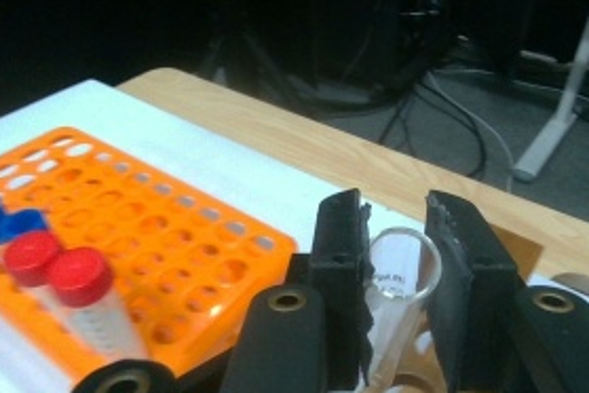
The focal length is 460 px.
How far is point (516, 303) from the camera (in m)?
0.070
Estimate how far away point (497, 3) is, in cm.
160.5
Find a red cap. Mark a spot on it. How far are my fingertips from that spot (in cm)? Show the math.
Where the fingertips would meet: pixel (383, 233), depth ≈ 11.2 cm
Red cap: pixel (79, 275), depth ≈ 16.3 cm
Forward = object depth - fingertip depth = 16.3 - 11.2 = 5.1 cm
Right of the fingertips ≈ -10.4 cm
Down from the fingertips ≈ 1.8 cm
Straight-line distance = sqrt(forward^2 + right^2 + down^2) = sqrt(5.1^2 + (-10.4)^2 + 1.8^2) = 11.7 cm
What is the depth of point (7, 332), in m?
0.281
